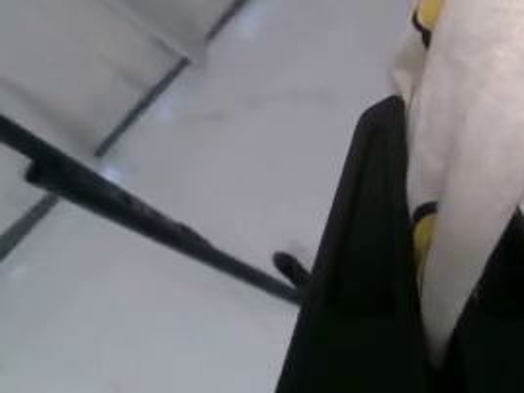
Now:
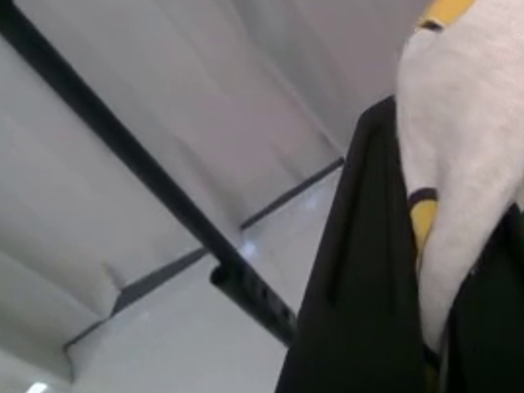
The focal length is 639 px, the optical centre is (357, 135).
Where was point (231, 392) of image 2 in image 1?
[128, 314]
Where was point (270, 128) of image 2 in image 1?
[97, 42]
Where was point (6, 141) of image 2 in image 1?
out of view
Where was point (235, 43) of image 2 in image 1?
out of view
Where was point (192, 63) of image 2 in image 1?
out of view
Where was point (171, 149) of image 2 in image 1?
out of view
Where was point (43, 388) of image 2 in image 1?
out of view
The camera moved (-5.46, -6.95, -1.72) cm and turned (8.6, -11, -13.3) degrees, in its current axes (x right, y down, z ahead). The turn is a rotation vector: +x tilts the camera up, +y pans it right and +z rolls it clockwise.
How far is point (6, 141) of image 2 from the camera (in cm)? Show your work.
In image 1: out of view, so can't triangulate
Estimated depth ≈ 130.0 cm
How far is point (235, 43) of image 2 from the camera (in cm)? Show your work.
In image 1: out of view, so can't triangulate
Estimated depth ≈ 141.2 cm
